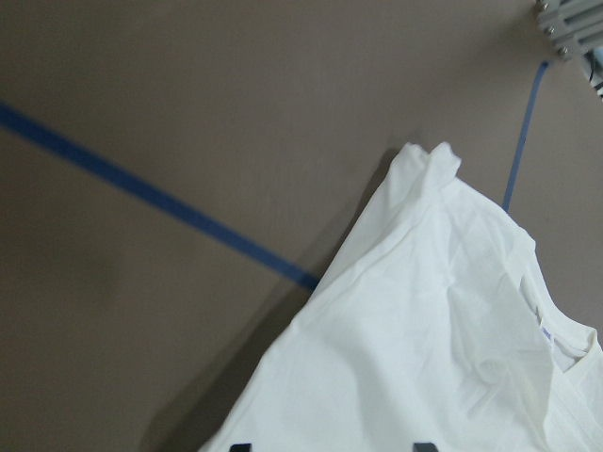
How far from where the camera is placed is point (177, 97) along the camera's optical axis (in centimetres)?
23.8

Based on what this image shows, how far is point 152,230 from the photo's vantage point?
0.735 feet

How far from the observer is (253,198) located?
0.259m

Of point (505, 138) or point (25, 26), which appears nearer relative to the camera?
point (25, 26)

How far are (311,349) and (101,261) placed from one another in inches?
5.11

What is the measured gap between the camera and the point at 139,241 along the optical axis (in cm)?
22.0

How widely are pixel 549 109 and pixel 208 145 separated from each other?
0.399m

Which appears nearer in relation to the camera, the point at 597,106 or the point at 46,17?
the point at 46,17

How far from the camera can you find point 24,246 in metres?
0.192

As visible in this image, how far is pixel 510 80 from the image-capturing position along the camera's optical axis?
431mm

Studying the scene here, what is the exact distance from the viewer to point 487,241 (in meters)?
0.369

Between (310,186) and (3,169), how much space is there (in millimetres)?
164

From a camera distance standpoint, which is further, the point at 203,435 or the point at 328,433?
the point at 328,433

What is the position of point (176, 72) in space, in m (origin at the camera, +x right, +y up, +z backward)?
(-0.068, 0.085, -0.239)

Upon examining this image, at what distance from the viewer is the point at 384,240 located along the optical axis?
0.302 metres

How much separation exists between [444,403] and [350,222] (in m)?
0.158

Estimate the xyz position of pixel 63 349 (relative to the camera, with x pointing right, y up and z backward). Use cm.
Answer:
(-10.7, -5.5, -19.7)

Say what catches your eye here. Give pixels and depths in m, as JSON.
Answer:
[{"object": "shirt", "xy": [423, 358], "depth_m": 0.320}]
